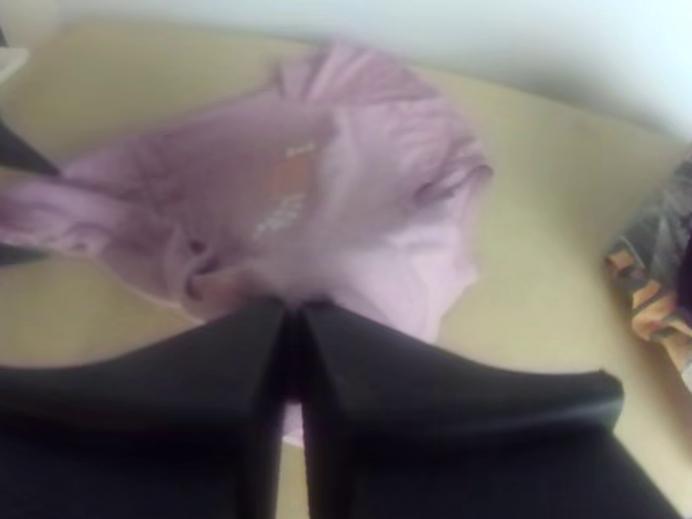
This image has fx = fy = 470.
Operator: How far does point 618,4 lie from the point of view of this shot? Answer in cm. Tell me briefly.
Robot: Roughly 47.0 centimeters from the viewpoint.
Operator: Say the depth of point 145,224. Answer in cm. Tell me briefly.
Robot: 39.1 centimeters.
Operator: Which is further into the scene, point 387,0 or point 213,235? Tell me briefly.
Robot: Probably point 387,0.
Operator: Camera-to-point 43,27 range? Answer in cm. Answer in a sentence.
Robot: The camera is 106.3 centimeters from point 43,27.
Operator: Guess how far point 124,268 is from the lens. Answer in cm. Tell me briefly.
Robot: Estimated at 37.4 centimeters.
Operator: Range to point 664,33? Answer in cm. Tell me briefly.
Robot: Maybe 46.4 centimeters.
